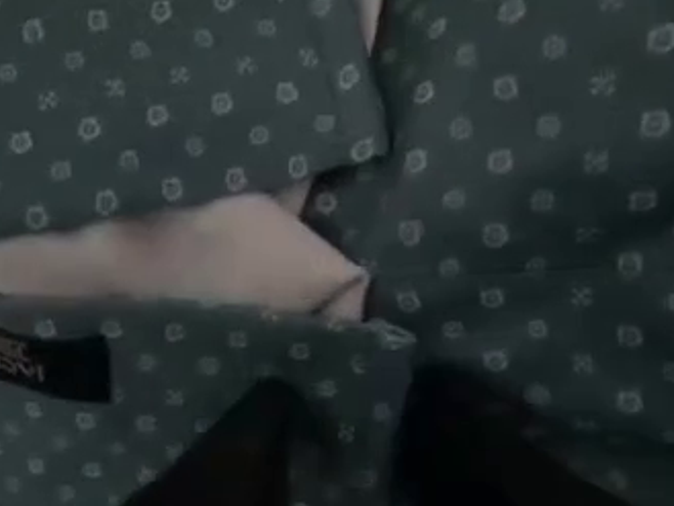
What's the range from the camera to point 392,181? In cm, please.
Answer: 11.3 cm
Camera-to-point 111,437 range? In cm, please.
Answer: 11.8 cm
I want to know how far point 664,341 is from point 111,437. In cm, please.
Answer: 9.5 cm
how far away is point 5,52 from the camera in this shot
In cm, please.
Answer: 12.1 cm
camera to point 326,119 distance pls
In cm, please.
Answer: 11.2 cm
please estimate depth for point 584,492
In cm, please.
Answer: 7.1 cm
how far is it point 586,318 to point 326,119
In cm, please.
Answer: 5.3 cm
